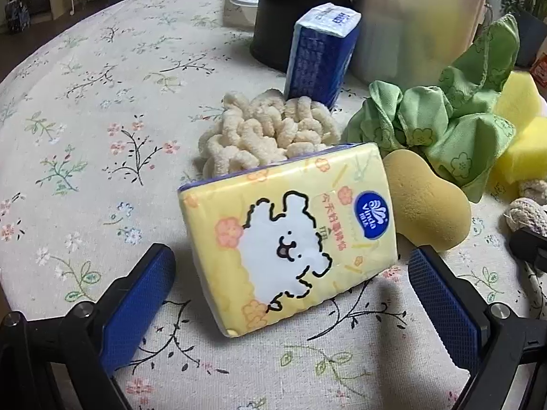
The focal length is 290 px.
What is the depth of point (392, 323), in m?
0.106
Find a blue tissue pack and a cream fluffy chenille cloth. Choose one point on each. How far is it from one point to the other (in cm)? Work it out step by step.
Blue tissue pack: pixel (326, 31), depth ≈ 12.3 cm
Cream fluffy chenille cloth: pixel (265, 130), depth ≈ 13.2 cm
Difference across the image ≈ 5.3 cm
Depth difference = 13.2 − 12.3 = 0.9 cm
Distance = √(difference across the image² + depth difference²) = √(5.3² + 0.9²) = 5.4 cm
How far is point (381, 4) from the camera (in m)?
0.189
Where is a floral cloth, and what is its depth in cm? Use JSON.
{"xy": [88, 147], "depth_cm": 14.9}
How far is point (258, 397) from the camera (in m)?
0.080
